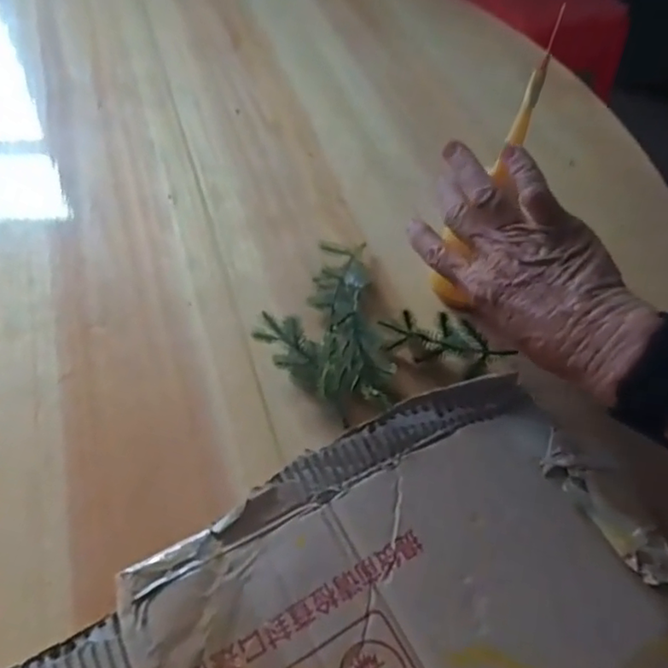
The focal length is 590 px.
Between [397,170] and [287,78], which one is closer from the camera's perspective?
[397,170]

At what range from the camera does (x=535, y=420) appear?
0.389m

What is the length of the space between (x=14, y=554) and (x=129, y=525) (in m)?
0.062

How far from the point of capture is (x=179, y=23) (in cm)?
67.5

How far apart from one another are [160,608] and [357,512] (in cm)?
11.7

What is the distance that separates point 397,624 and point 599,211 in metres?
0.398

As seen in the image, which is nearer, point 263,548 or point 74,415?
point 263,548

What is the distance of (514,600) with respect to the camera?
32.2cm

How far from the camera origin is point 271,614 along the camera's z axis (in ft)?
1.013

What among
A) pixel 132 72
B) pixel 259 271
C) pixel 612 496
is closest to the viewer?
pixel 612 496

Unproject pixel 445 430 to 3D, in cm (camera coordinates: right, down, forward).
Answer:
(7.1, 6.1, 37.5)

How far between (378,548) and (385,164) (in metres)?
0.353

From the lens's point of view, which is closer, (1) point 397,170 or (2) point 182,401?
(2) point 182,401

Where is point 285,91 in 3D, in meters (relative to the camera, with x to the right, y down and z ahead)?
(-0.050, -0.250, 0.607)

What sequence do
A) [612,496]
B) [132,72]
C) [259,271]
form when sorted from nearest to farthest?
[612,496], [259,271], [132,72]

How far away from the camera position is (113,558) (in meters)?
0.322

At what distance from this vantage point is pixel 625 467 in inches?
14.26

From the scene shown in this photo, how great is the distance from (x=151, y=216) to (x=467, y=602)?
14.50 inches

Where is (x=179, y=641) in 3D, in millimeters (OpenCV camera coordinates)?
(-78, 155, 297)

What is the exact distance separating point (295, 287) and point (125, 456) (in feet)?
0.570

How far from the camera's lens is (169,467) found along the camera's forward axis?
0.358 metres

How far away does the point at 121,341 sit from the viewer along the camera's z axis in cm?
41.7

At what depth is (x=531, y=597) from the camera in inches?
12.70
